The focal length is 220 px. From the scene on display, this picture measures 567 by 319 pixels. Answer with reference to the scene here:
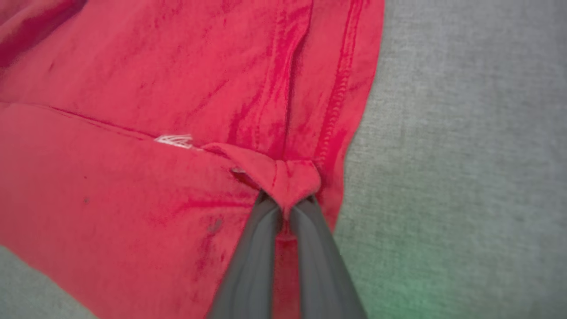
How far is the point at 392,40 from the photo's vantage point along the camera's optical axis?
104 mm

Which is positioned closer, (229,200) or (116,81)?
(229,200)

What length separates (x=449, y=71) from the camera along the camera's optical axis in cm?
9.6

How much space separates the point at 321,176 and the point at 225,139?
1.94 inches

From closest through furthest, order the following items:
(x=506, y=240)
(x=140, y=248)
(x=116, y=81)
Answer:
(x=506, y=240) → (x=140, y=248) → (x=116, y=81)

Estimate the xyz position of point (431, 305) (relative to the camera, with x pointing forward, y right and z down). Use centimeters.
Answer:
(7.8, 5.6, 5.6)

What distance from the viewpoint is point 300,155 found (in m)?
0.10

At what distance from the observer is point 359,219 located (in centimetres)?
8.8

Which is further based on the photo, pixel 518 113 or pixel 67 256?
pixel 67 256

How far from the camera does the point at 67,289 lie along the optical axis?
0.11 metres

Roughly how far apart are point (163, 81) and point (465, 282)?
17.1cm

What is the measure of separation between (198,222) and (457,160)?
0.11 meters

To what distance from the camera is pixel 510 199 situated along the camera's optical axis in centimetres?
8.0

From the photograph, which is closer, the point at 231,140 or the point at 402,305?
the point at 402,305

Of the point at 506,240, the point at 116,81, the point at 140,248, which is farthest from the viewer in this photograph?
the point at 116,81

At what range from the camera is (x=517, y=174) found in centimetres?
8.1

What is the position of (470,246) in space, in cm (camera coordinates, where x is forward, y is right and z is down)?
(7.9, 7.2, 3.4)

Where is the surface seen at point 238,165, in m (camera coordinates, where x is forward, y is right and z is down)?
(0.094, -0.019, 0.004)

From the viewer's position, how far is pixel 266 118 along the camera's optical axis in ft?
0.34

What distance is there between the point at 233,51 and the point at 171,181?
76 millimetres

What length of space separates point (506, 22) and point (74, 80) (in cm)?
25.1

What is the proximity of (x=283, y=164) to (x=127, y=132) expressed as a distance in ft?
0.30

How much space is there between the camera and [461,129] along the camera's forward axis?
3.49 inches
